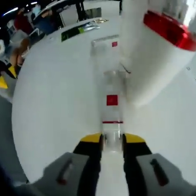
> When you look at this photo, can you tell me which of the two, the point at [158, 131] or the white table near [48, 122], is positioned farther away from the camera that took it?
the white table near [48, 122]
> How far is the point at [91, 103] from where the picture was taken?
5.7 inches
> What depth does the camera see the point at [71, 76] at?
6.9 inches
